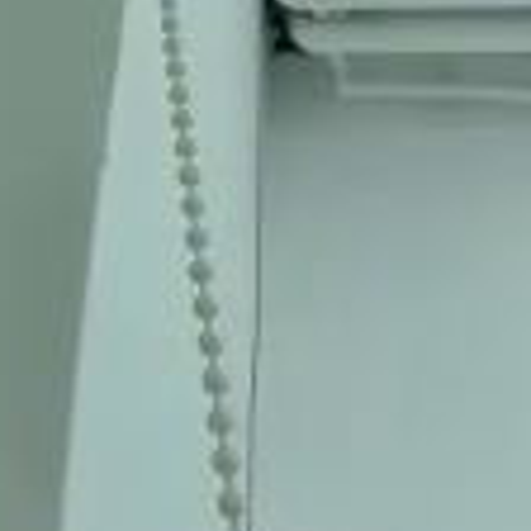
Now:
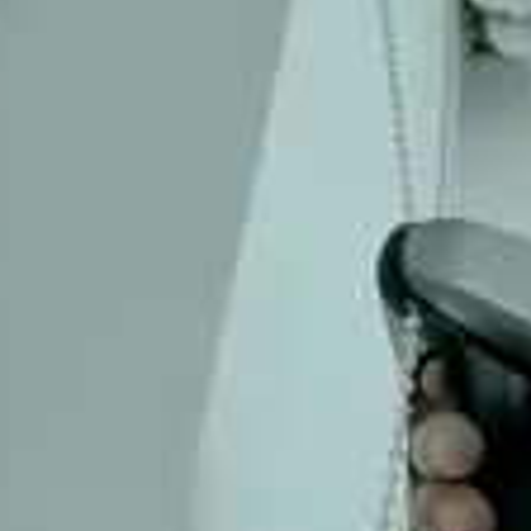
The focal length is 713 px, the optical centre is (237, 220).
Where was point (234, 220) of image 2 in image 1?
[41, 221]
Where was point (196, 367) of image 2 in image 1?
[5, 413]
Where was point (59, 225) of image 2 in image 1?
out of view
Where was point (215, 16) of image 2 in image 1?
out of view
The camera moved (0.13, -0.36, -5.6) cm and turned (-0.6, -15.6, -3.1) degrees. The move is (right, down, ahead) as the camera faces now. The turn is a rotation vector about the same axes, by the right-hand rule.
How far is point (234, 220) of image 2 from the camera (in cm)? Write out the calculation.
Match in image 1: (41, 221)
Lens distortion: small
Without the rotation = (41, 221) rotated by (0.6, 15.6, 3.1) degrees = (240, 209)
Shift in y = 209 - 220 = -11 px
Pixels from centre = 209 - 220 = -11 px
Depth = (focal length * move down - pixels from centre * move ahead) / shift = (713 * (-0.36) - (-11) * (-5.6)) / (-11) = (-256.68 - 61.6) / (-11) = -318.28 / (-11) = 28.9 cm
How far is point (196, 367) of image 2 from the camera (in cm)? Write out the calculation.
Match in image 1: (5, 413)
Lens distortion: too large to triangulate
Depth ~ 26.6 cm
